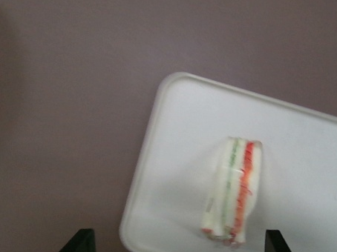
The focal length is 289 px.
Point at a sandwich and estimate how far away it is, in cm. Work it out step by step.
Location: (234, 190)
Endpoints: (220, 240), (248, 140)
Size in the image = sqrt((248 - 220)^2 + (240 - 140)^2) = 104 px
Real size: about 13.8 cm
Distance from the camera = focal length * real size / size in the image = 289 * 13.8 / 104 = 38.3 cm
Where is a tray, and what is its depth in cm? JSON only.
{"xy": [320, 181], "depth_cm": 40.1}
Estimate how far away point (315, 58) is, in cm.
39.5
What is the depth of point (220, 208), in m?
0.365
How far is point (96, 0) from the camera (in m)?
0.405
